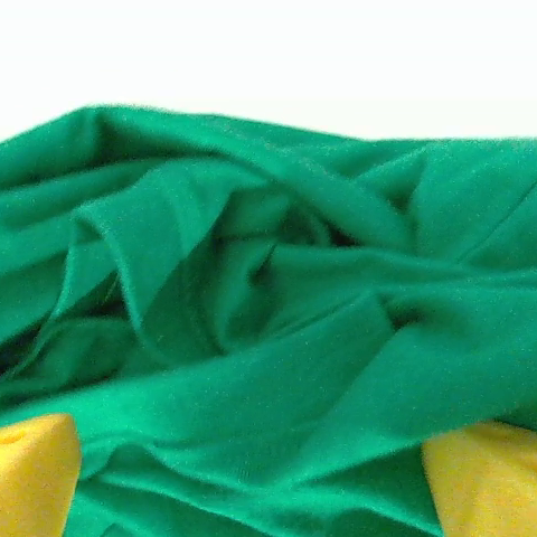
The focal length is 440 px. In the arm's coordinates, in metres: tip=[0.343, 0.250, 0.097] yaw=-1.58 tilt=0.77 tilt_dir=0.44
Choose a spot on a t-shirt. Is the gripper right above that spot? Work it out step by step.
T-shirt: at (258, 314)
Going straight down, the gripper lands at: (249, 435)
Error right in the picture ≈ 0.000 m
Error up in the picture ≈ 0.026 m
Picture right, in the arm's axes = (cos(yaw), sin(yaw)) = (cos(-1.58), sin(-1.58)) = (-0.009, -1.000)
Picture up, in the arm's axes = (-sin(yaw), cos(yaw)) = (1.000, -0.009)
Move = error right * picture right + error up * picture up = 0.000 * (-0.009, -1.000) + 0.026 * (1.000, -0.009) = (0.026, 0.000) m
Target = tip + move = (0.343, 0.250) + (0.026, 0.000) = (0.369, 0.250) m
Length of the move = sqrt(0.026^2 + 0.000^2) = 0.026 m
Lined up (within 0.02 m)? 0.026 >= 0.02, so no
